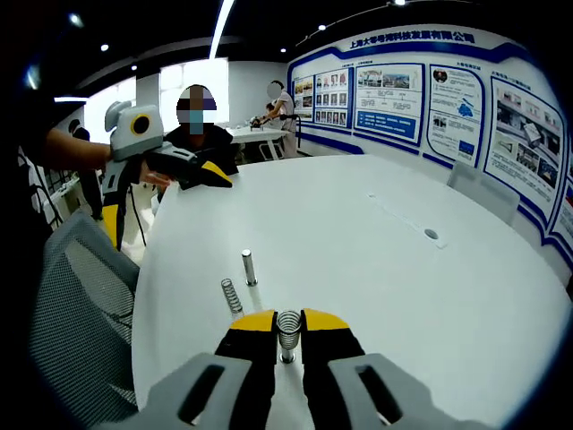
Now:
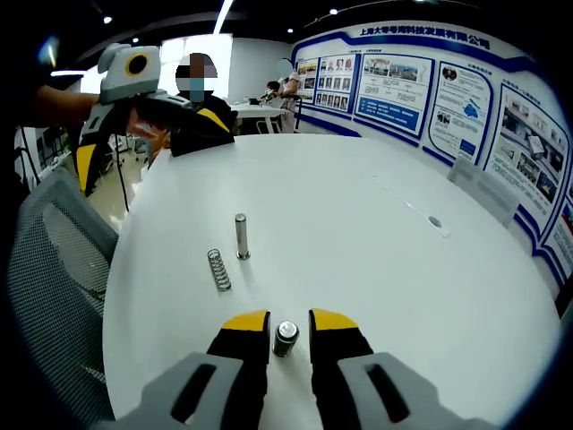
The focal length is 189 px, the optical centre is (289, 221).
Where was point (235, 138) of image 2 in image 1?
[239, 168]
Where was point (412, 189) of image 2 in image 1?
[408, 204]
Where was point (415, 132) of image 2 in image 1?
[414, 139]
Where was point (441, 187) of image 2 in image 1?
[439, 197]
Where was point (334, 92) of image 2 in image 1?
[332, 109]
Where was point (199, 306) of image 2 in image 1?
[216, 326]
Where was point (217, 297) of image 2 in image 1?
[230, 318]
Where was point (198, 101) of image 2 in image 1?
[198, 134]
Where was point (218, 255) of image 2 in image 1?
[230, 283]
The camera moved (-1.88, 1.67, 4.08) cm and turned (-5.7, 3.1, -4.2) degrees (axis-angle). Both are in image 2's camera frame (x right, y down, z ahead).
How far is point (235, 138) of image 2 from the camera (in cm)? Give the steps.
Same point in image 1: (239, 168)
Lens distortion: too large to triangulate
Depth by eye: about 66.7 cm
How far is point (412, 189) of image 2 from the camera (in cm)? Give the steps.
Same point in image 1: (408, 204)
Lens distortion: too large to triangulate
Depth by eye: about 45.9 cm
